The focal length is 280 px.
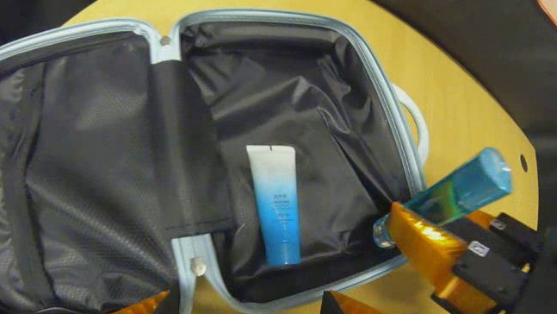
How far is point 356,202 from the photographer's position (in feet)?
0.941

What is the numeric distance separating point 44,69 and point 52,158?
11.1 cm

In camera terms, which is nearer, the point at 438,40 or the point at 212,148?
the point at 212,148

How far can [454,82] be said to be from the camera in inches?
19.08

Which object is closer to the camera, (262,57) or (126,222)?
(126,222)

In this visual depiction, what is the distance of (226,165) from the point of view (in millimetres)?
251

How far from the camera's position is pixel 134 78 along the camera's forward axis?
0.202m

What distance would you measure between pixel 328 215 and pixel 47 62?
334 millimetres

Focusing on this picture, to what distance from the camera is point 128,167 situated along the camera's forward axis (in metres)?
0.177

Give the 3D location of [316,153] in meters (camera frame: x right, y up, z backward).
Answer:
(0.040, 0.005, -0.291)

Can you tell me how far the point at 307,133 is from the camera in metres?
0.296

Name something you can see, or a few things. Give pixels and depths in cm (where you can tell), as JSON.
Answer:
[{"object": "bottle", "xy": [461, 191]}, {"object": "round wooden table", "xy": [461, 104], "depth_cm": 46.6}, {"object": "white-and-blue tube", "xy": [275, 204], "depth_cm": 23.5}]

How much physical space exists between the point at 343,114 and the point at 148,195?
24.1 centimetres

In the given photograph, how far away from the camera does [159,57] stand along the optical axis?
199 mm

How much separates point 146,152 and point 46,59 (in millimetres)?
166

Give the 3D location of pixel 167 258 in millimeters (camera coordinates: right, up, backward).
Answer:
(-74, -76, -161)

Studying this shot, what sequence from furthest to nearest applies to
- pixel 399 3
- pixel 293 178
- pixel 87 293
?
pixel 399 3 → pixel 293 178 → pixel 87 293

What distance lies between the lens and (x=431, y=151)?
0.385 meters
